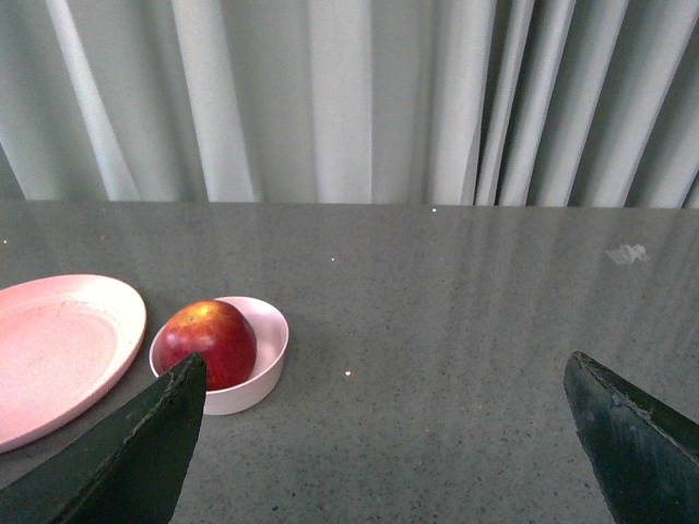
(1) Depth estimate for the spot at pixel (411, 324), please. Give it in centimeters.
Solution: About 46.0 centimeters.
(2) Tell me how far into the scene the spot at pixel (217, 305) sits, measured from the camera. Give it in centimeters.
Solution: About 36.6 centimeters.
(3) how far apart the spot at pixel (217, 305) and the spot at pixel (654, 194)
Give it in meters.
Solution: About 0.686 meters.
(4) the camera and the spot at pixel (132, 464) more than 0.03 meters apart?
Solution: Yes.
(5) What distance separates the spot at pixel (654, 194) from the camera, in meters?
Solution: About 0.680 meters.
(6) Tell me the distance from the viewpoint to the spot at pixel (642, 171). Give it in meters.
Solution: About 0.667 meters.
